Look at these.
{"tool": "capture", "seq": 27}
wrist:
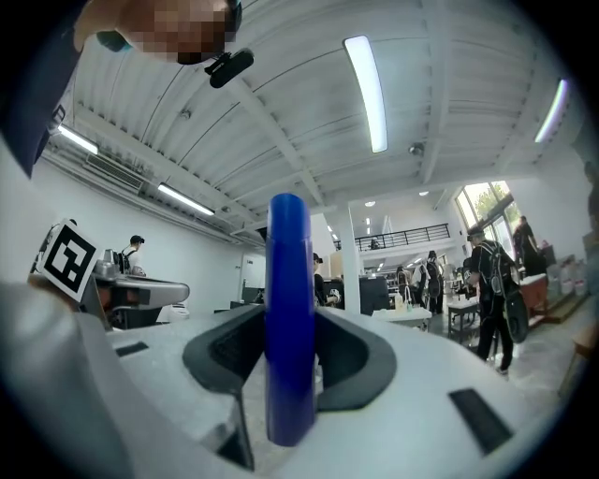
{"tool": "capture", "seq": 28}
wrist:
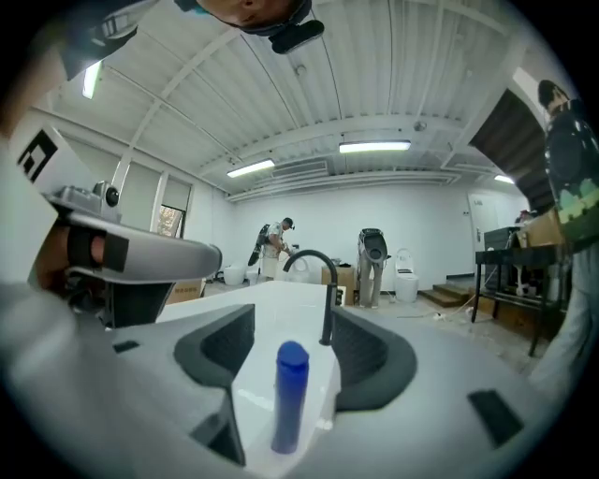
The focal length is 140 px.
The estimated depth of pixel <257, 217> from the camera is 405 cm.
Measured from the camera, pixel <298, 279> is 279 cm away.
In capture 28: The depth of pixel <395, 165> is 252 cm.
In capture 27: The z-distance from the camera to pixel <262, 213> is 338 cm.
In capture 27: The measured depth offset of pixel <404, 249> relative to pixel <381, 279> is 318 cm.
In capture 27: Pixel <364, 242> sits 680 cm from the camera.
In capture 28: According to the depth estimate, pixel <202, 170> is 287 cm from the camera.
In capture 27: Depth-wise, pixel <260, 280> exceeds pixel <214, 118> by 408 cm.
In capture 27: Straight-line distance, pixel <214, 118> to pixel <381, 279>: 321 cm.
